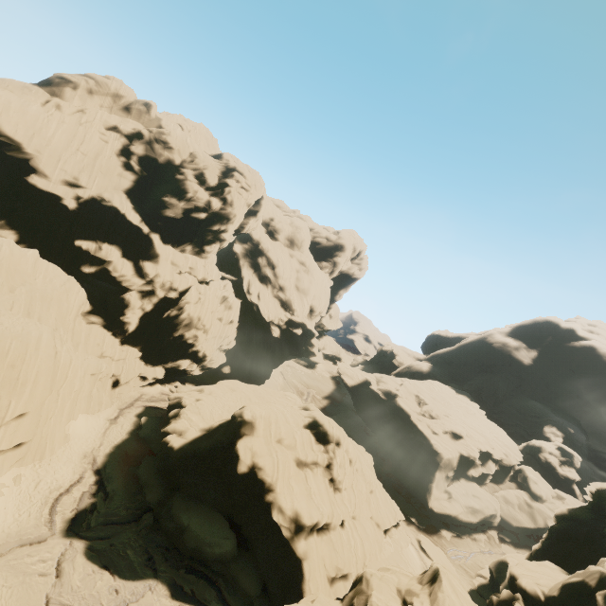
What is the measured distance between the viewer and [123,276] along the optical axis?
41.0 m

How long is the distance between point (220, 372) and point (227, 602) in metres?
39.1

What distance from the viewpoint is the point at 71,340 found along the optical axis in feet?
114

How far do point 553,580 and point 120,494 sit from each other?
114 feet

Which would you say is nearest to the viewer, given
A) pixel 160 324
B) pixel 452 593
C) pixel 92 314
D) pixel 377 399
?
pixel 452 593

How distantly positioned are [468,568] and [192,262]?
5610cm

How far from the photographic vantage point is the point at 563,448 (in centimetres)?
5809

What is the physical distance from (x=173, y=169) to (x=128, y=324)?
2564 centimetres

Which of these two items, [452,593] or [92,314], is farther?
[92,314]

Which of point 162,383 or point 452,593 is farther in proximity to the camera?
point 162,383

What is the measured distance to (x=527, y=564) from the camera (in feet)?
80.1

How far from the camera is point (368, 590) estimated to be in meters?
17.4

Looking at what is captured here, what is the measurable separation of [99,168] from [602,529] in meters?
69.7

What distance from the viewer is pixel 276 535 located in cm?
2492

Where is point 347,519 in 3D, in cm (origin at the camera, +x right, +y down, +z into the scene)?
(409, 1967, 2755)

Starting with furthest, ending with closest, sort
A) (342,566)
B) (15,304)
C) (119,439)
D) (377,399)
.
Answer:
(377,399) > (119,439) > (15,304) > (342,566)

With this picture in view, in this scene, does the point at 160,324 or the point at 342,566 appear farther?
the point at 160,324

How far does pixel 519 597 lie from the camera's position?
21.2 meters

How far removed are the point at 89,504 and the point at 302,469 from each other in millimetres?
17524

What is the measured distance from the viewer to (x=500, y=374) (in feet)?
255

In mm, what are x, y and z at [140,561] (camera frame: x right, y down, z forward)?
(-11791, 18803, 22000)

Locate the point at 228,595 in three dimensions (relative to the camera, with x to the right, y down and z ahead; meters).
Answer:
(-5.49, 21.56, 22.36)

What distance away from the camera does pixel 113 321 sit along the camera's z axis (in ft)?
133
